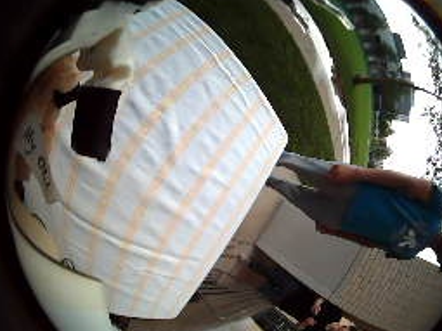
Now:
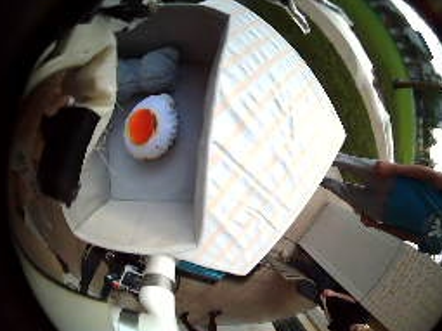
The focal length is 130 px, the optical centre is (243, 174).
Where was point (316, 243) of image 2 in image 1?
[274, 243]
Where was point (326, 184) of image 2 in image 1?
[273, 185]
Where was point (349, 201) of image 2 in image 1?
[300, 206]
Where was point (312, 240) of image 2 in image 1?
[270, 240]
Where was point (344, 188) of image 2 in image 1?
[294, 190]
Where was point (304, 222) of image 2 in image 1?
[258, 224]
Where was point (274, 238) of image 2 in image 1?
[190, 289]
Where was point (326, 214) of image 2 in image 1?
[281, 212]
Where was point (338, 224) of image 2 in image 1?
[294, 223]
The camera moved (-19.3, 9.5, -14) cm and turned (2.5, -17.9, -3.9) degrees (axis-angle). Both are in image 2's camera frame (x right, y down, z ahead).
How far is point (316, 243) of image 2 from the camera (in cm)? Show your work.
In image 1: (274, 243)
Lens distortion: too large to triangulate
Estimated depth ≈ 145.9 cm
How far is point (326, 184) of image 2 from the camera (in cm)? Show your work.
In image 1: (273, 185)
Lens distortion: too large to triangulate
Estimated depth ≈ 107.9 cm
